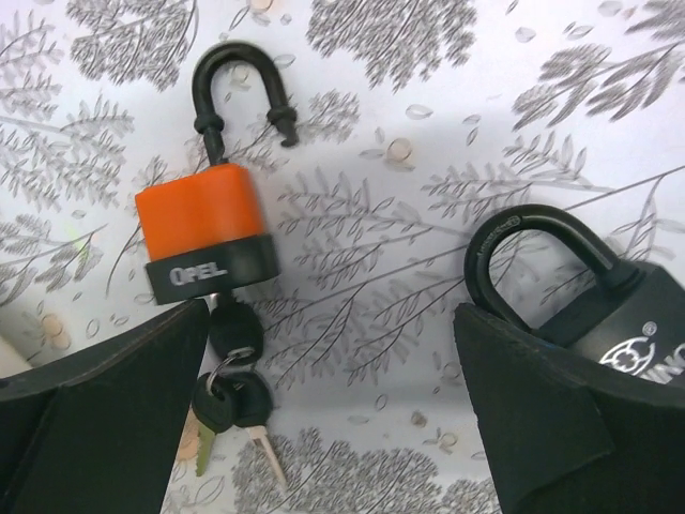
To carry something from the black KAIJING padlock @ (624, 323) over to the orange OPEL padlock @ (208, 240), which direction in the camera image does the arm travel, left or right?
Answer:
Left
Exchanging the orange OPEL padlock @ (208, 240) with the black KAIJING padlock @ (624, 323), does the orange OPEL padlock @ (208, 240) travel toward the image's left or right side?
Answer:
Right
